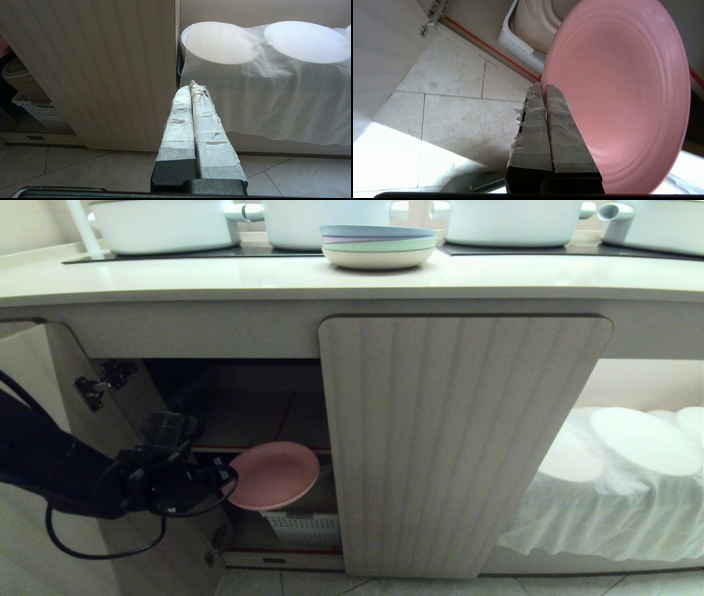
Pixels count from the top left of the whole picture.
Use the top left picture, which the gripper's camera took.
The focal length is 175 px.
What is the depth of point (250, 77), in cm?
45.5
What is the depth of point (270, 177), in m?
0.701
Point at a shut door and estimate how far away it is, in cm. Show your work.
Position in the image: (104, 69)
Edge pixels: (33, 75), (175, 75)
Apparent span = 175 − 33 = 142 px
True span ≈ 39.5 cm
Depth = focal length × true span ÷ apparent span = 175 × 39.5 ÷ 142 = 48.7 cm
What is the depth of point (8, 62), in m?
0.644
